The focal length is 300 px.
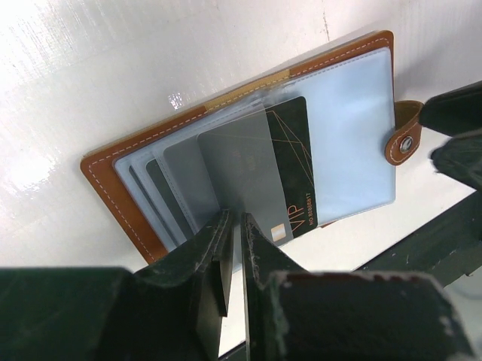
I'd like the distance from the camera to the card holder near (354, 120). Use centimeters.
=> 14.9
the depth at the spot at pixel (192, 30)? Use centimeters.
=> 11.5
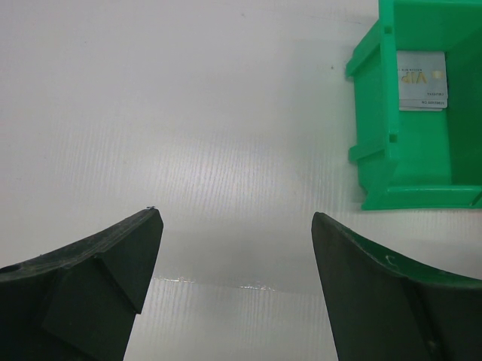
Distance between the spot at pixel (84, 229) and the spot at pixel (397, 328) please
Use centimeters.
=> 29.3
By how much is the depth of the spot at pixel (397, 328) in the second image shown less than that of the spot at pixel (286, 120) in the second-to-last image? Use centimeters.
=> 7.1
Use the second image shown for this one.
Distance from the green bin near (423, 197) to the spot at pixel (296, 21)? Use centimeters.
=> 22.3
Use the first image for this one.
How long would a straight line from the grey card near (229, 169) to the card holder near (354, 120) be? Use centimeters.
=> 6.8
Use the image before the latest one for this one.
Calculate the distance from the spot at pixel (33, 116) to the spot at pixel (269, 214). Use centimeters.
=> 11.3
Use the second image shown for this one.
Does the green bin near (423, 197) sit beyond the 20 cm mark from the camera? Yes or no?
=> yes
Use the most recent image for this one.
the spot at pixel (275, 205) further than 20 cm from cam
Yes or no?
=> yes
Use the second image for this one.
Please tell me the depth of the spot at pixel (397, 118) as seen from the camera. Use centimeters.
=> 22.8
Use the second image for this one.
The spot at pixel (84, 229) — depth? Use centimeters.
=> 28.7
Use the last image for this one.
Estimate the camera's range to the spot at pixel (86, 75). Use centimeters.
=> 30.4
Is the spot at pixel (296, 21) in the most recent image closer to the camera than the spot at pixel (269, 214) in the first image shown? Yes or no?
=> no
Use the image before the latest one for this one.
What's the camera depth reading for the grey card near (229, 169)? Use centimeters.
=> 13.7
